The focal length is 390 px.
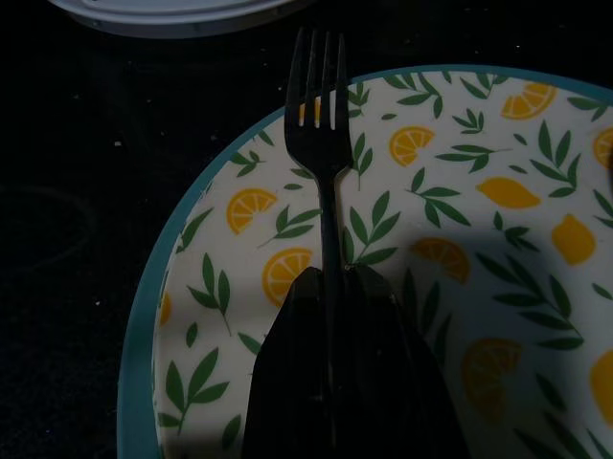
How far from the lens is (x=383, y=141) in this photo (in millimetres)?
147

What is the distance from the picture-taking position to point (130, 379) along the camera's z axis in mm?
104

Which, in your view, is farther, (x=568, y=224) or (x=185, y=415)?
(x=568, y=224)

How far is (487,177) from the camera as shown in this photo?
137 millimetres

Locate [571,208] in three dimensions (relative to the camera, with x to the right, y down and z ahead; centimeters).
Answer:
(8.7, -0.4, 12.6)

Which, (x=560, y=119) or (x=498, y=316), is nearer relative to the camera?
(x=498, y=316)

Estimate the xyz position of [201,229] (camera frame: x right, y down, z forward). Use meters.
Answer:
(-0.036, 0.002, 0.130)

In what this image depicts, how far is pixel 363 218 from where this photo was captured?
13.1 centimetres

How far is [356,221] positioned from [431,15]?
6.06 inches

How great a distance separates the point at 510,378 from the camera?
10.1 centimetres

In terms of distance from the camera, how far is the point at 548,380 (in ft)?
0.327

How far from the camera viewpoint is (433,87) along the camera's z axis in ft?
0.506

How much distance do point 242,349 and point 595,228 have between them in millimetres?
115

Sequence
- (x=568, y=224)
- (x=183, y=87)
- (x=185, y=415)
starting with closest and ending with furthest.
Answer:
(x=185, y=415) < (x=568, y=224) < (x=183, y=87)

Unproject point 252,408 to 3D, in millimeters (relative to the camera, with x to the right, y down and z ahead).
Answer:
(-10, 33, 68)

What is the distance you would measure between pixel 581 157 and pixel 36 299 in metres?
0.192

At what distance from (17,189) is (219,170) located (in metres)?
0.085

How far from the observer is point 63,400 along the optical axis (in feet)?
0.357

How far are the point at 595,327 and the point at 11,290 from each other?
182mm

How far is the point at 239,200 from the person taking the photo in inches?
5.37

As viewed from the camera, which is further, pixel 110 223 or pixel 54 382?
pixel 110 223

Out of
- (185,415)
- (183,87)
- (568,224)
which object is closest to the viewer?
(185,415)
